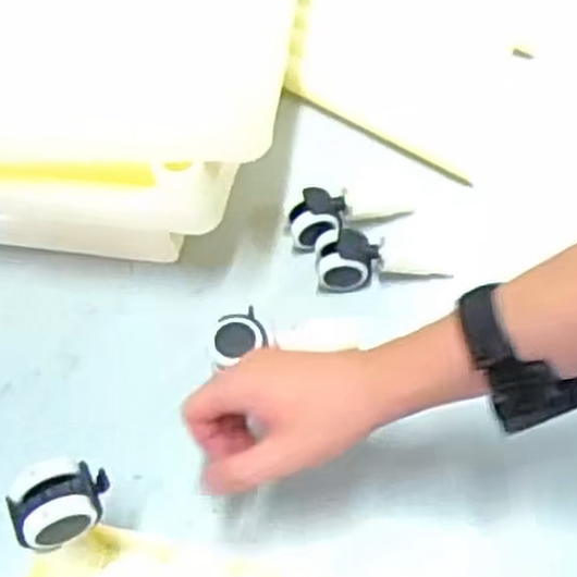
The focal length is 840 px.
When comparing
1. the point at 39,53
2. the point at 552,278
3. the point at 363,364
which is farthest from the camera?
the point at 39,53

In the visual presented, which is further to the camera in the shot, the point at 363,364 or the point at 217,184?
the point at 217,184

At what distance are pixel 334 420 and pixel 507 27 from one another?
73.7cm

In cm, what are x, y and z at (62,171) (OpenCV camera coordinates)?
(-15.7, -8.2, 60.1)

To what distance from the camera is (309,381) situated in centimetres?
48.7

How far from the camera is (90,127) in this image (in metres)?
0.917

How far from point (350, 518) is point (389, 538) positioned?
3.0 centimetres

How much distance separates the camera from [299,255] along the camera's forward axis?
67.6cm

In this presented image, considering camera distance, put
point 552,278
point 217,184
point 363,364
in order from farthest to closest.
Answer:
point 217,184, point 363,364, point 552,278

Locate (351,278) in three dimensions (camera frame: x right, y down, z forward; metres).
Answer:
(0.048, -0.008, 0.647)

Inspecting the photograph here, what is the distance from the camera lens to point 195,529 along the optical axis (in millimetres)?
584

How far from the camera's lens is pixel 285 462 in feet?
1.555

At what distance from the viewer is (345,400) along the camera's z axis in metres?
0.471

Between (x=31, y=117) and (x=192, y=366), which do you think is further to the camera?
(x=31, y=117)

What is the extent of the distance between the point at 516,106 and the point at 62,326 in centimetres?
70.9

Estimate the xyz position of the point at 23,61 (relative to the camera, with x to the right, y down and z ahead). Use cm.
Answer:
(-26.2, -22.6, 85.2)

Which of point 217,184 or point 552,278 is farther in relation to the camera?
point 217,184

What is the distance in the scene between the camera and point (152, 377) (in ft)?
2.074

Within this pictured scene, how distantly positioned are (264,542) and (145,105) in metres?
0.511

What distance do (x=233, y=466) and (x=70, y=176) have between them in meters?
0.250

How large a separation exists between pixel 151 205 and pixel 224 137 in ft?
1.264

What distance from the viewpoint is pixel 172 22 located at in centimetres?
84.5

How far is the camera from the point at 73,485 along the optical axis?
48.5cm
